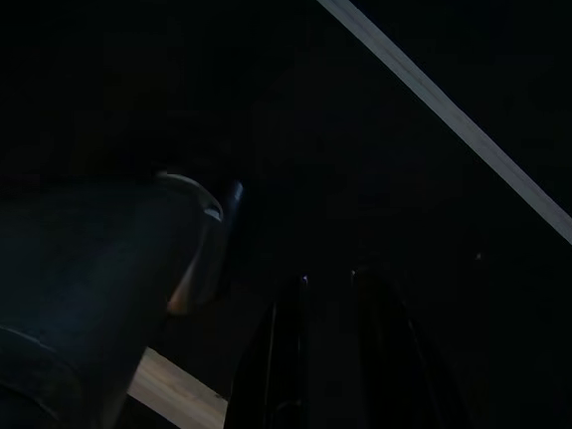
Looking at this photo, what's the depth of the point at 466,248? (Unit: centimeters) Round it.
Its depth is about 61 cm.
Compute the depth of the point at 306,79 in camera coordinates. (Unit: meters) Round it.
Its depth is about 0.60 m.
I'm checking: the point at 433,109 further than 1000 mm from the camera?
No.
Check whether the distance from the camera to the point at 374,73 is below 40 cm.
No.
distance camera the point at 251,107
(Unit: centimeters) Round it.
Approximately 60 cm.
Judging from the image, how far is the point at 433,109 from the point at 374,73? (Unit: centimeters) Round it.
Roughly 10 cm in a straight line.
